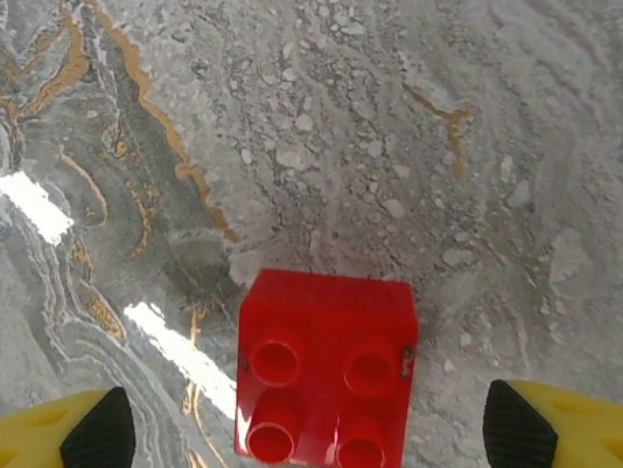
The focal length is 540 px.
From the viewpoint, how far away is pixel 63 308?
0.396 ft

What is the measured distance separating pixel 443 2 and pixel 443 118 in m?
0.02

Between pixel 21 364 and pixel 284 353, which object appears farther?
pixel 21 364

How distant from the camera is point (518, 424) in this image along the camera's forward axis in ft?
0.27

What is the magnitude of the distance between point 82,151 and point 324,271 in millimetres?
57

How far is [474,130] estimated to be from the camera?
3.99 inches

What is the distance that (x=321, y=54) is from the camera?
0.10 meters

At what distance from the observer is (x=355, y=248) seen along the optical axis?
0.11 meters

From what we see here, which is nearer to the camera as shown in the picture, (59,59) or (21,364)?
(59,59)

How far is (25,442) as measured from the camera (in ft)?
0.23

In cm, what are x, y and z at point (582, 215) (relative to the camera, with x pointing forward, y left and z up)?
(10.4, -5.2, 0.4)

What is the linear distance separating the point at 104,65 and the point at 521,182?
8.6 cm

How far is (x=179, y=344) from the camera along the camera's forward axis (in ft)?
0.39

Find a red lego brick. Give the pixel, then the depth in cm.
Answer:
(327, 372), 9.5 cm

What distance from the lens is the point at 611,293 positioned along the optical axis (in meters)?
0.11

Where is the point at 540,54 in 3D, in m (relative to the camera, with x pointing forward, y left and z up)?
(0.096, -0.042, 0.033)

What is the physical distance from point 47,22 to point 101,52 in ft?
0.04
